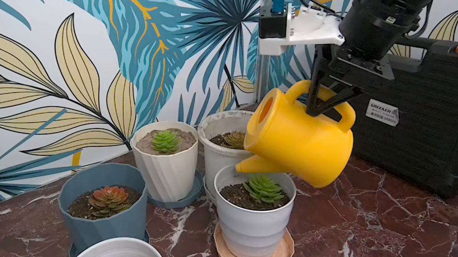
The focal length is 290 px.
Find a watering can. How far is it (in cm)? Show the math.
Pixel: (298, 142)
Endpoints: (291, 173), (309, 80)
Size in the image = √((309 − 291)² + (173 − 80)²) = 95 px
True size ≈ 12.0 cm
Depth = focal length × true size ÷ size in the image = 290 × 12.0 ÷ 95 = 36.6 cm
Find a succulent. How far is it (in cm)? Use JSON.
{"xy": [263, 189], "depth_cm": 48.1}
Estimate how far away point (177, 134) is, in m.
0.64
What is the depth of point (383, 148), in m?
0.68
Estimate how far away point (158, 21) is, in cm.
76.6
